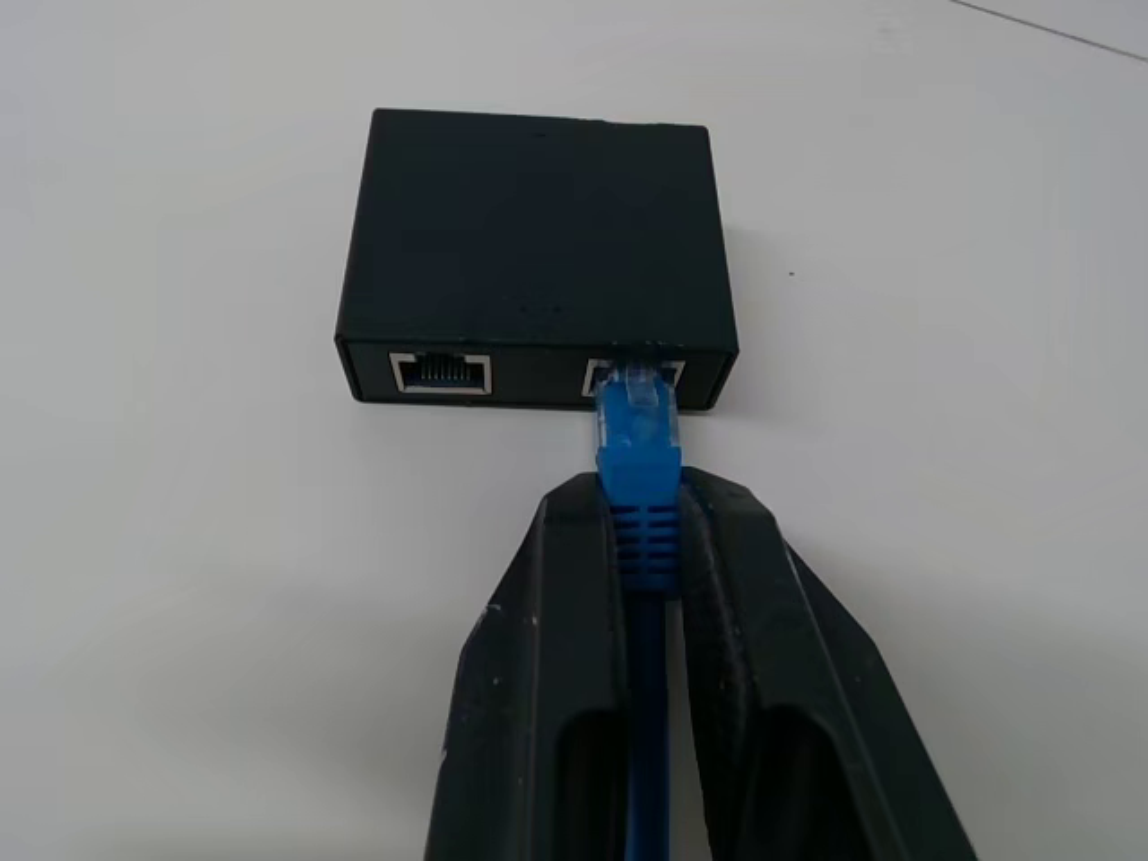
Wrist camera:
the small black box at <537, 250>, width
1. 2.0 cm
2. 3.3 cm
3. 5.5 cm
3.
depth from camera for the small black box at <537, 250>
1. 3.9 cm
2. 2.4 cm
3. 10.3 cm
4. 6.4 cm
3.
